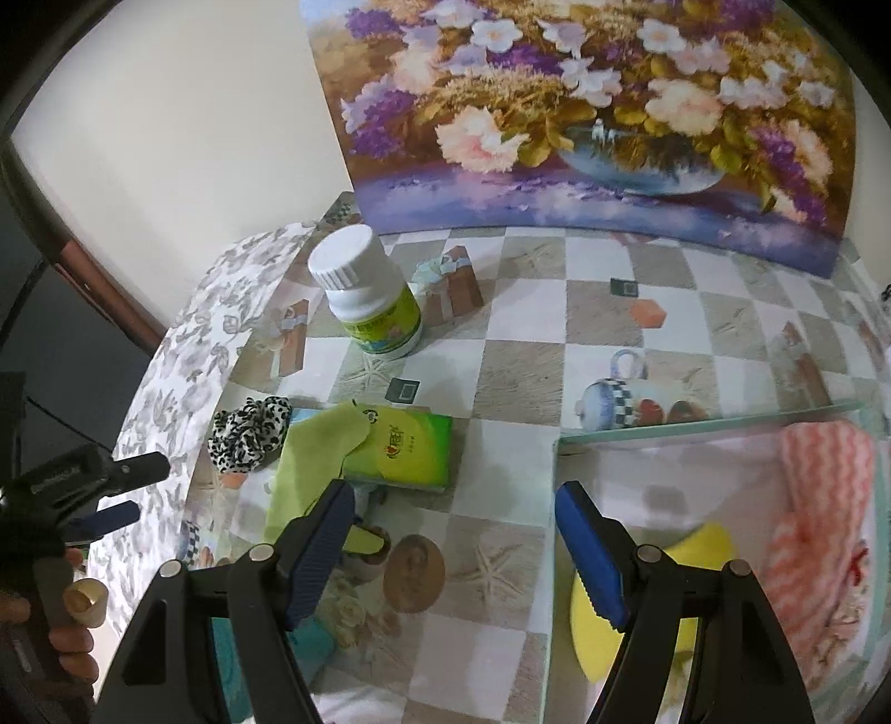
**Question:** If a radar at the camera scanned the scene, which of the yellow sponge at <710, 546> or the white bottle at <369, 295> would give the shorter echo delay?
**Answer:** the yellow sponge

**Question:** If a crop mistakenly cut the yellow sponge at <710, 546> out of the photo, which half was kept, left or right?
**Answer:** left

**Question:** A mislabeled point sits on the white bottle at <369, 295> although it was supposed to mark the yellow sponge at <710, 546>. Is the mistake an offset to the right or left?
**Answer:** left

